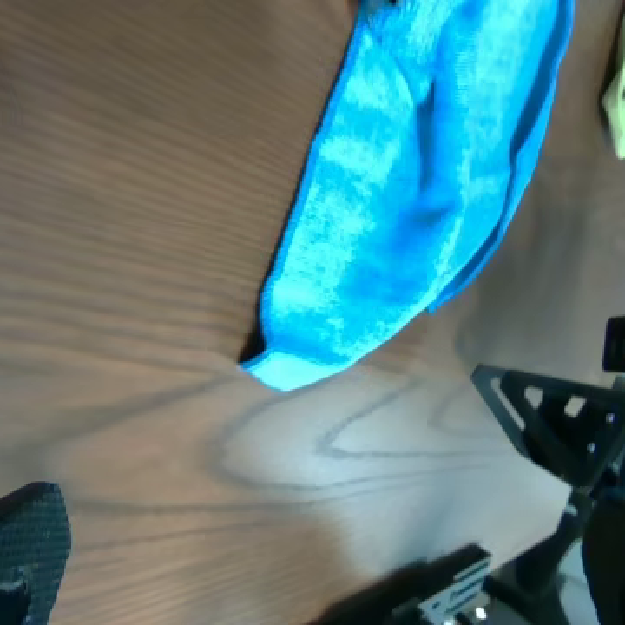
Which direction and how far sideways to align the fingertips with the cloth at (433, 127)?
About 65 mm right.
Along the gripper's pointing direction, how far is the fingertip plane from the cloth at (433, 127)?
Roughly 265 mm.
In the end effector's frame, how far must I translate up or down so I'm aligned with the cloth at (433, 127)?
Shift 26 mm up.
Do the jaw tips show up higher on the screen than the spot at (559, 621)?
Yes.
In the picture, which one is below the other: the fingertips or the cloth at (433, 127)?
In the picture, the fingertips are below the cloth at (433, 127).
